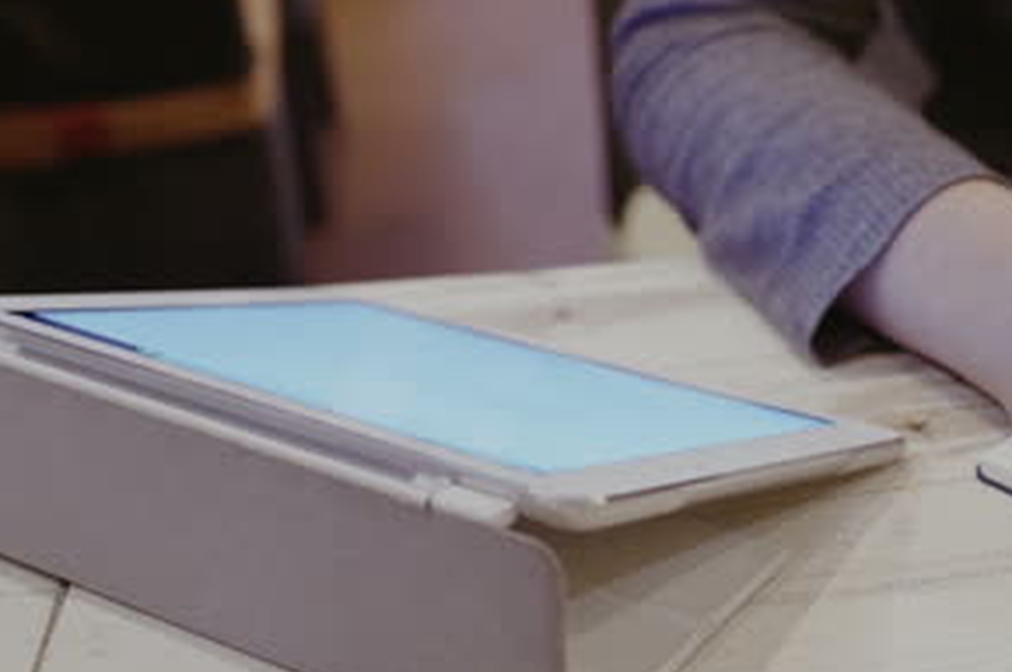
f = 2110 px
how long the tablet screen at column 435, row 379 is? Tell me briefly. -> Roughly 21.9 centimetres at its longest.
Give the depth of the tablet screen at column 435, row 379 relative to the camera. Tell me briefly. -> Roughly 58.2 centimetres from the viewpoint.
